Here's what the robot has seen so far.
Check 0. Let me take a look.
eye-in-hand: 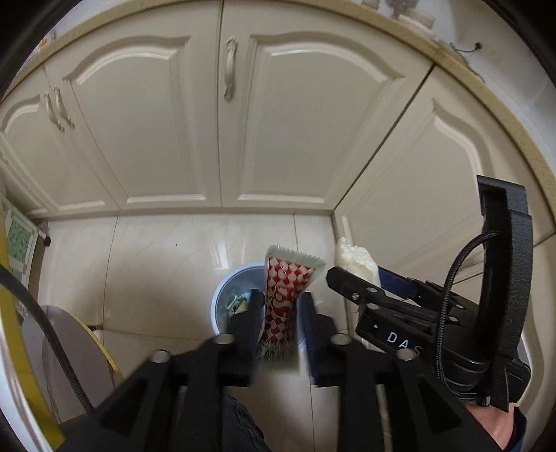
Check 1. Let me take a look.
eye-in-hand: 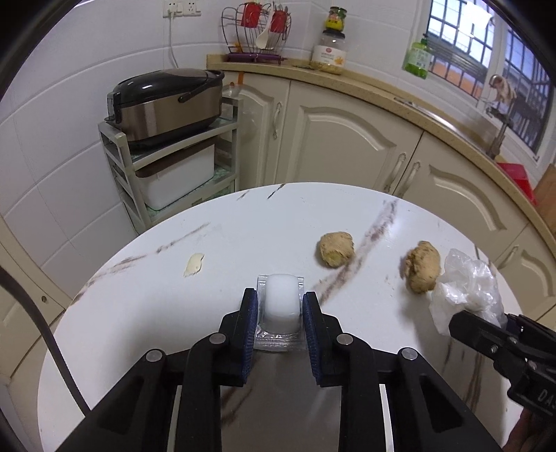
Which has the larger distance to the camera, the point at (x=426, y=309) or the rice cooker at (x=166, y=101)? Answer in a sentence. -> I'd go with the rice cooker at (x=166, y=101).
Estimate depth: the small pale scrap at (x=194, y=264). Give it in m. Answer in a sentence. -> It's about 0.152 meters away.
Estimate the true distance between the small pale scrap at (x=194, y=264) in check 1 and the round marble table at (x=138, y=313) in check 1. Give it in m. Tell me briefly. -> Around 0.053 meters, point to point.
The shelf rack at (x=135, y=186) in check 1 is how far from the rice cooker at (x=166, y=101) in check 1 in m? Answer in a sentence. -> My estimate is 0.257 meters.
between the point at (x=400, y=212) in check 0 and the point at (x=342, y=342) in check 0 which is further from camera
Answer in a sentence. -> The point at (x=400, y=212) in check 0 is farther.
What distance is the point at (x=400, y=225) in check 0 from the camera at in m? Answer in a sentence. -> I'd say 0.537 meters.
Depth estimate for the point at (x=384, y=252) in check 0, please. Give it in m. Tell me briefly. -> Estimated at 0.626 meters.
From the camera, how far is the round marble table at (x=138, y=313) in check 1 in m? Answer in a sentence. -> It's roughly 0.120 meters from the lens.
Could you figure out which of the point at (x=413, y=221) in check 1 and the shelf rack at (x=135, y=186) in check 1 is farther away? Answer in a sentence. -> The more distant is the shelf rack at (x=135, y=186) in check 1.
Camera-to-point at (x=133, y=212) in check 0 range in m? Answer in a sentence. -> I'd estimate 0.821 meters.
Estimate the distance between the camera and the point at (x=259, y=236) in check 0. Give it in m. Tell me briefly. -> Around 0.888 meters.
